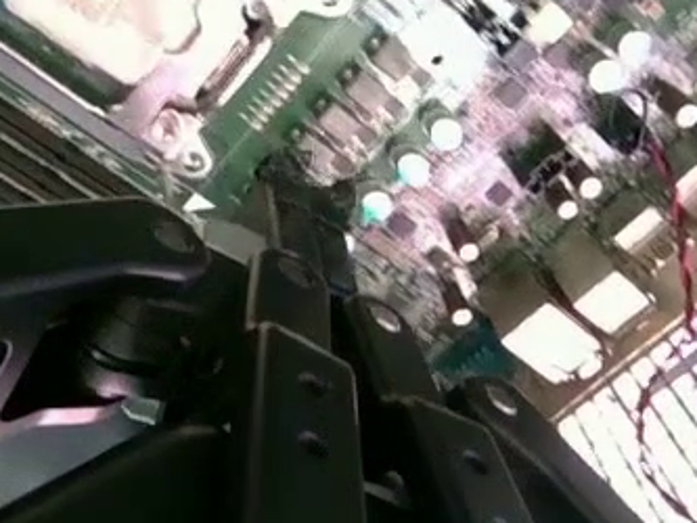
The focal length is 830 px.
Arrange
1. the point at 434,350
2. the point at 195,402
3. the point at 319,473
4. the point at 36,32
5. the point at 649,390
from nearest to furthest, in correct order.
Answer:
1. the point at 319,473
2. the point at 195,402
3. the point at 36,32
4. the point at 649,390
5. the point at 434,350

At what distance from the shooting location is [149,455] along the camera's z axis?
7.9 cm

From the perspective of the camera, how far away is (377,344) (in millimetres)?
117

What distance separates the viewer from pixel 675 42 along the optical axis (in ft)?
0.733

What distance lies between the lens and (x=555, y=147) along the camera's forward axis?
233 mm

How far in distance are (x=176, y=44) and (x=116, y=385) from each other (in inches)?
4.52

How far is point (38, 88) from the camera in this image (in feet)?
0.668

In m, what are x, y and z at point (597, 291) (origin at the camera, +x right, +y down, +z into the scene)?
(0.064, 0.008, 0.227)

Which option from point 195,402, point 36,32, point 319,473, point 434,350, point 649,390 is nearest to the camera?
point 319,473

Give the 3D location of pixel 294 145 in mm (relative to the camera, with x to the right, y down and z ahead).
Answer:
(-15, -30, 218)

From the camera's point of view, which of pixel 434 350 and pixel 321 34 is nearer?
pixel 321 34

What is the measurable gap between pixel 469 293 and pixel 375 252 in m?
0.032

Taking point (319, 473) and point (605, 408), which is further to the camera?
point (605, 408)

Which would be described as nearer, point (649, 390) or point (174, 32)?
point (174, 32)

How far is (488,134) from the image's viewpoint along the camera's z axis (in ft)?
0.753

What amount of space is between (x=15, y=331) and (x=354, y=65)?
0.142 m

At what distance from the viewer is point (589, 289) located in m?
0.227

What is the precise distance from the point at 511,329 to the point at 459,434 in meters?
0.134

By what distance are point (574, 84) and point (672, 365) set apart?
75 mm

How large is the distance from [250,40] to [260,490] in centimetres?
15.2

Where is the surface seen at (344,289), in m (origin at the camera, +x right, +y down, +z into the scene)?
(-0.001, 0.004, 0.130)

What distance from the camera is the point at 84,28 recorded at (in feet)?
0.627

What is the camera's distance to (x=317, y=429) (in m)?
0.085
